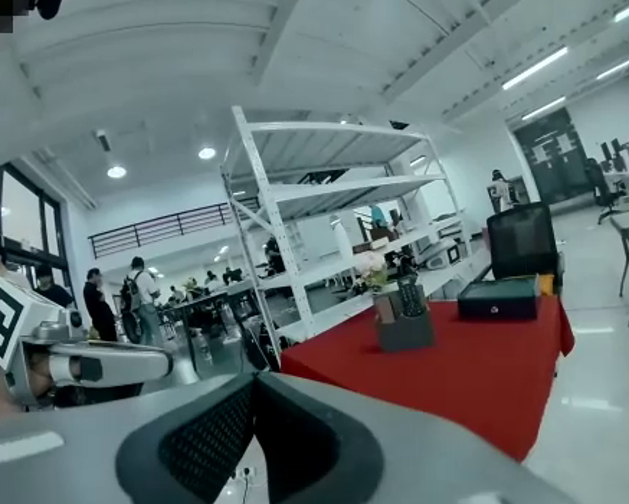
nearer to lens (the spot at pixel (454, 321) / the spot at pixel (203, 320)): The spot at pixel (454, 321)
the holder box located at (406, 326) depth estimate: 0.62 m
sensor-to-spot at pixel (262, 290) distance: 1.48 m
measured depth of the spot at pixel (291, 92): 2.02 m
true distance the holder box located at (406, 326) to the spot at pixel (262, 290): 1.07 m
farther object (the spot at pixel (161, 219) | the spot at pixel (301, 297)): The spot at pixel (161, 219)
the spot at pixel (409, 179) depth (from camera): 1.68 m
